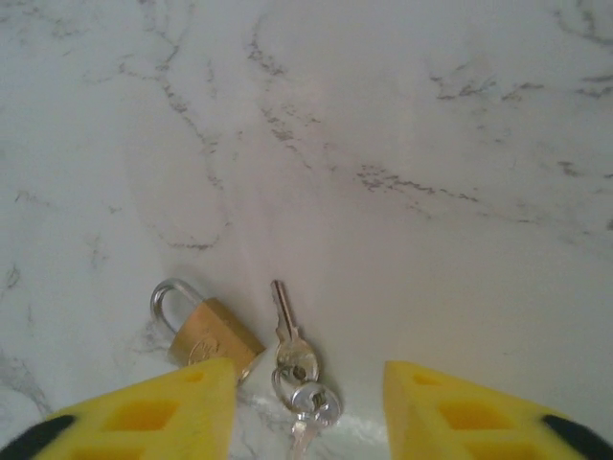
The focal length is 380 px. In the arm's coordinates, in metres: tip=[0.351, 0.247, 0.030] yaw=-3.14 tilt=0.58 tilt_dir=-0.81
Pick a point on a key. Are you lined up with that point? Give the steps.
Key: at (297, 358)
Where the gripper would land: (333, 357)
Offset right in the picture ≈ -0.010 m
Offset up in the picture ≈ -0.002 m
Picture right, in the arm's axes = (cos(yaw), sin(yaw)) = (cos(-3.14), sin(-3.14)) = (-1.000, -0.002)
Picture up, in the arm's axes = (-sin(yaw), cos(yaw)) = (0.002, -1.000)
Move = offset right · picture right + offset up · picture up = -0.010 · (-1.000, -0.002) + (-0.002) · (0.002, -1.000) = (0.010, 0.002) m
Target = tip + move = (0.351, 0.247) + (0.010, 0.002) = (0.361, 0.249) m
Length of the move = √(0.010² + 0.002²) = 0.010 m
Lined up (within 0.02 m)? 0.010 < 0.02, so yes
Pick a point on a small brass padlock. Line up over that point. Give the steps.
Small brass padlock: at (212, 333)
Where the gripper would land: (333, 357)
Offset right in the picture ≈ -0.034 m
Offset up in the picture ≈ 0.005 m
Picture right, in the arm's axes = (cos(yaw), sin(yaw)) = (cos(-3.14), sin(-3.14)) = (-1.000, -0.002)
Picture up, in the arm's axes = (-sin(yaw), cos(yaw)) = (0.002, -1.000)
Move = offset right · picture right + offset up · picture up = -0.034 · (-1.000, -0.002) + 0.005 · (0.002, -1.000) = (0.034, -0.005) m
Target = tip + move = (0.351, 0.247) + (0.034, -0.005) = (0.385, 0.242) m
Length of the move = √(0.034² + (-0.005)²) = 0.034 m
Already lined up (within 0.02 m)? 0.034 ≥ 0.02, so no
